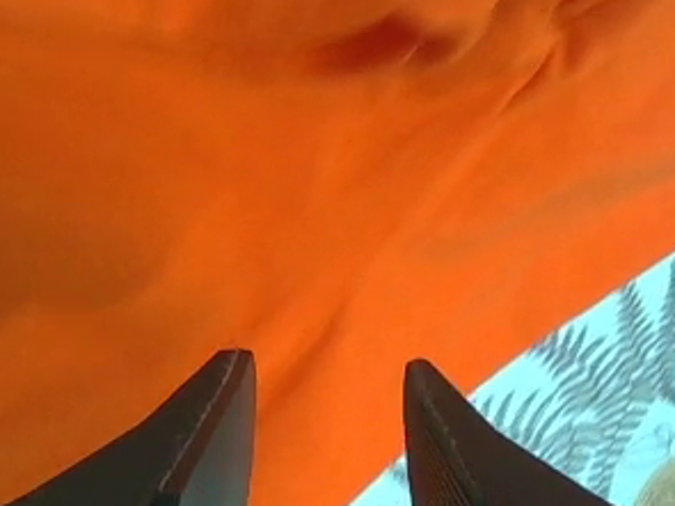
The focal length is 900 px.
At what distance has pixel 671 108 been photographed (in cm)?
23.6

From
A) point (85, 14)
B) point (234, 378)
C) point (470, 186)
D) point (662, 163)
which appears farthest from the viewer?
point (662, 163)

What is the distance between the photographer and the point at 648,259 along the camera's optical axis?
271 mm

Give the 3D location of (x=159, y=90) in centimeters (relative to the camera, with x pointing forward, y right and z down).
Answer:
(17.3, -3.4, -3.1)

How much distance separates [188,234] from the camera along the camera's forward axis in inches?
7.18

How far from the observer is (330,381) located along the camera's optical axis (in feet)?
0.69

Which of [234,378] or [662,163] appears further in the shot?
[662,163]

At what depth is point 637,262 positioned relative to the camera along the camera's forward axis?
0.27m

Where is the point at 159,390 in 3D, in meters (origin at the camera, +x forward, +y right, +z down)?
(0.193, -0.038, 0.030)

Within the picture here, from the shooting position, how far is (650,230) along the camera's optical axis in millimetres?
264

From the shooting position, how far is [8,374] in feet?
0.57

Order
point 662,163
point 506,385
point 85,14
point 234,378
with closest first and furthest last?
point 234,378 → point 85,14 → point 662,163 → point 506,385

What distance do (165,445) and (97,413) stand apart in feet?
0.31

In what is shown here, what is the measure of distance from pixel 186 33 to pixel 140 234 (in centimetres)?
4.0

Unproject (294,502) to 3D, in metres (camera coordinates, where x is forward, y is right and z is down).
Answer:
(0.217, -0.011, 0.061)

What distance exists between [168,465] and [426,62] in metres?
0.13

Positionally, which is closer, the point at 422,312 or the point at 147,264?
the point at 147,264

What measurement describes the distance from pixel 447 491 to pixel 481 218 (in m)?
0.13

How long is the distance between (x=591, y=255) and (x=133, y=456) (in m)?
0.18

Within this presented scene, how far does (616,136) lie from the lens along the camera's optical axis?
227 mm

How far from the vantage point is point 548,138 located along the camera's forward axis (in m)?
0.22

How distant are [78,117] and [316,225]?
5.6cm

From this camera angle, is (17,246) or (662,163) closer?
(17,246)
